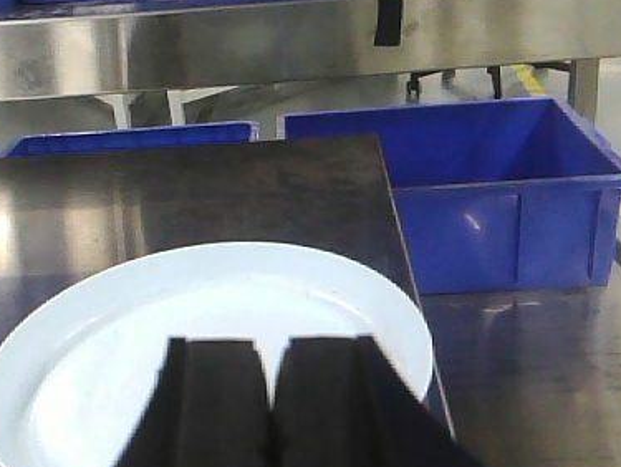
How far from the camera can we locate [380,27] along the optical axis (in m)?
0.58

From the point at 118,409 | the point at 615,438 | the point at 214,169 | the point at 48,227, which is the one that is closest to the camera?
the point at 118,409

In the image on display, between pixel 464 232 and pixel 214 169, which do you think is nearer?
pixel 214 169

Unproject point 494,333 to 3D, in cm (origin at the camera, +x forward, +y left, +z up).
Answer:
(109.3, -23.7, -12.8)

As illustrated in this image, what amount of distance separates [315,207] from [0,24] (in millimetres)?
269

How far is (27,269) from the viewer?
1.521ft

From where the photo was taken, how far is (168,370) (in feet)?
0.35

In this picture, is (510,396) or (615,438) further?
(510,396)

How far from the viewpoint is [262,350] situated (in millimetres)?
380

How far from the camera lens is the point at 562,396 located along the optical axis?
0.98 metres

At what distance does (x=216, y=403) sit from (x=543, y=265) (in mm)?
1106

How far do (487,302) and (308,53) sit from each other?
2.179ft

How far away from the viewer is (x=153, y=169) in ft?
1.90

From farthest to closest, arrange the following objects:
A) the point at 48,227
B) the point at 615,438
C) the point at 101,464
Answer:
the point at 615,438
the point at 48,227
the point at 101,464

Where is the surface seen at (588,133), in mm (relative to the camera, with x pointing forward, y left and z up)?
(1188, -395, 144)

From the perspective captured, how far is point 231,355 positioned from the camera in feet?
0.36

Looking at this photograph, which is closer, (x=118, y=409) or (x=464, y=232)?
(x=118, y=409)

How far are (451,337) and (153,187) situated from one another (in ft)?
2.10

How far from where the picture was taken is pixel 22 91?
596mm

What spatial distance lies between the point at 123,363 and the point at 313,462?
29.8 cm

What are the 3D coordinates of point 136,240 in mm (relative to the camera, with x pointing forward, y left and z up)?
(486, 104, -4)

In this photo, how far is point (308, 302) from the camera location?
16.14 inches

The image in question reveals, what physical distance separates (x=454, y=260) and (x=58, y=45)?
2.324ft
